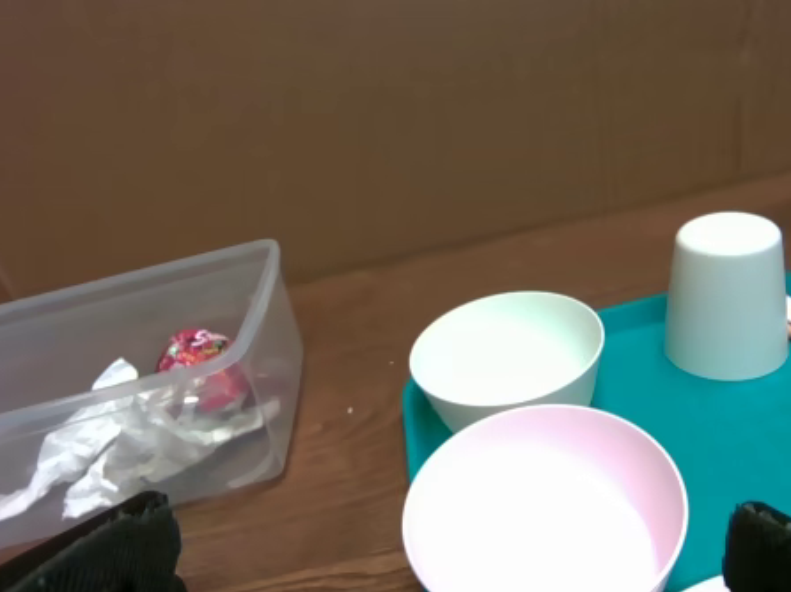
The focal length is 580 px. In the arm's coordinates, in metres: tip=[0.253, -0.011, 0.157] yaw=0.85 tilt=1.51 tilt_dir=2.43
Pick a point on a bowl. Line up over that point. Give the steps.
Bowl: at (545, 520)
Where the gripper would land: below the image
Offset right in the image: about 0.017 m
Offset up in the image: about 0.129 m
Image right, in the arm's axes = (cos(yaw), sin(yaw)) = (cos(0.85), sin(0.85)) = (0.660, 0.751)
Image up, in the arm's axes = (-sin(yaw), cos(yaw)) = (-0.751, 0.660)
Move = offset right * image right + offset up * image up = 0.017 * (0.660, 0.751) + 0.129 * (-0.751, 0.660) = (-0.086, 0.098) m
Goal = tip + move = (0.253, -0.011) + (-0.086, 0.098) = (0.167, 0.087) m
Distance to move = sqrt((-0.086)^2 + 0.098^2) = 0.130 m
Lined up already (within 0.02 m)? 0.130 >= 0.02, so no
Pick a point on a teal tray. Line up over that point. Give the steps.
Teal tray: at (781, 440)
Where the gripper would land: below the image
Offset right in the image: about 0.147 m
Offset up in the image: about 0.166 m
Image right, in the arm's axes = (cos(yaw), sin(yaw)) = (cos(0.85), sin(0.85)) = (0.660, 0.751)
Image up, in the arm's axes = (-sin(yaw), cos(yaw)) = (-0.751, 0.660)
Move = offset right * image right + offset up * image up = 0.147 * (0.660, 0.751) + 0.166 * (-0.751, 0.660) = (-0.028, 0.220) m
Goal = tip + move = (0.253, -0.011) + (-0.028, 0.220) = (0.225, 0.209) m
Distance to move = sqrt((-0.028)^2 + 0.220^2) = 0.222 m
Lined up already (within 0.02 m)? 0.222 >= 0.02, so no
